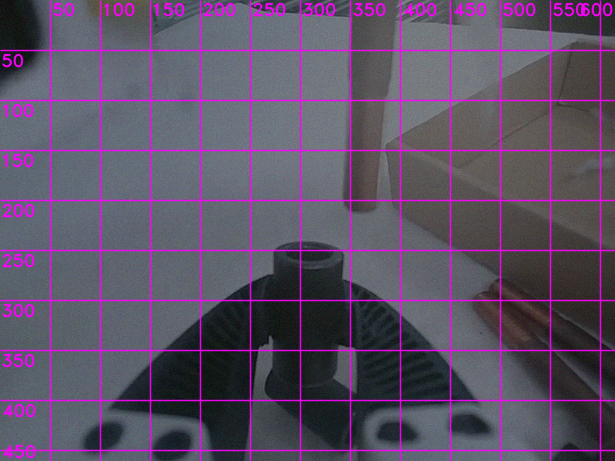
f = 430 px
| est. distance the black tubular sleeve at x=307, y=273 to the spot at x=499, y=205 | 9.4 centimeters |
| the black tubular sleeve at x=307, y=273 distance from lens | 11.6 centimeters |
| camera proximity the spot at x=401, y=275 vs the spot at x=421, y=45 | the spot at x=401, y=275 |
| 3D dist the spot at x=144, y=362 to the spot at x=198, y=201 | 12.8 centimeters |
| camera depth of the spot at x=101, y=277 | 24.3 centimeters |
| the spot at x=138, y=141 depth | 38.9 centimeters |
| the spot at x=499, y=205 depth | 17.0 centimeters |
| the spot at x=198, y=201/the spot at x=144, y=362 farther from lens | the spot at x=198, y=201 |
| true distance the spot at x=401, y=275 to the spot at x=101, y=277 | 16.5 centimeters |
